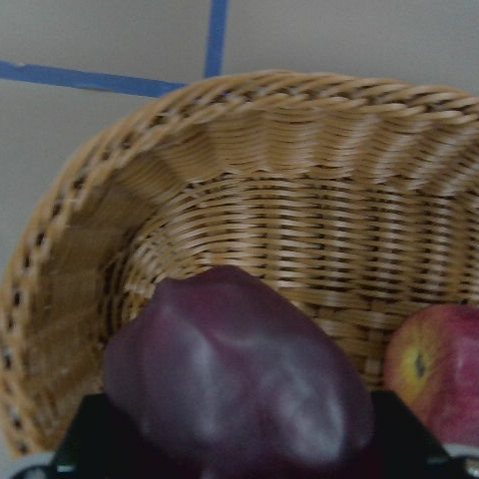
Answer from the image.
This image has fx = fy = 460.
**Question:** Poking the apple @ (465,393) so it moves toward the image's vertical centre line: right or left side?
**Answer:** Right

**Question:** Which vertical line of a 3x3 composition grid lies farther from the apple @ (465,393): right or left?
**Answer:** Left

